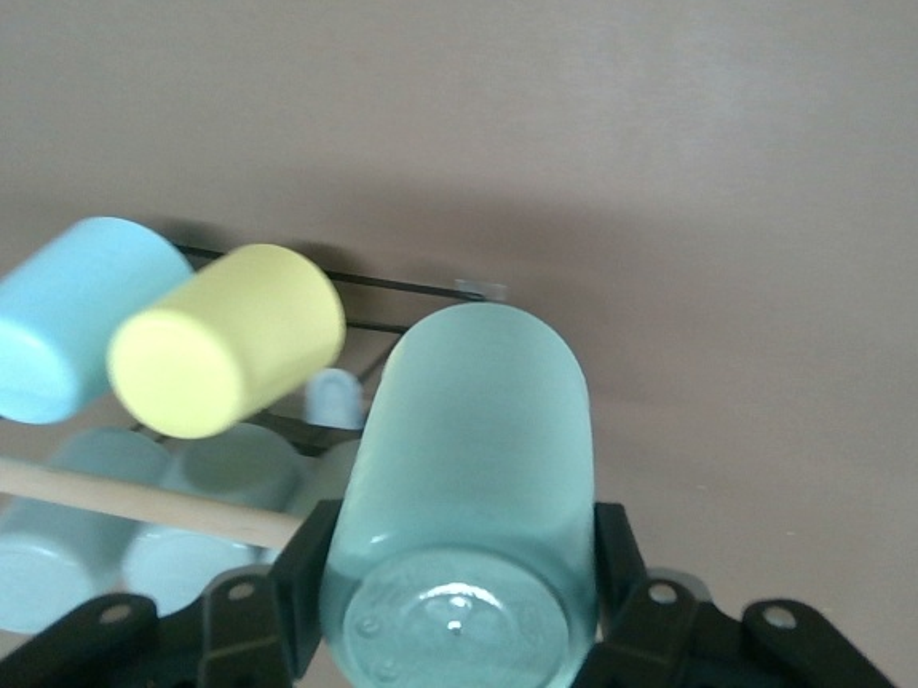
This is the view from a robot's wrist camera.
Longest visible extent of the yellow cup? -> 0.104m
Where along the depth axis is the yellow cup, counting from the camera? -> 0.252m
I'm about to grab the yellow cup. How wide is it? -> 0.066m
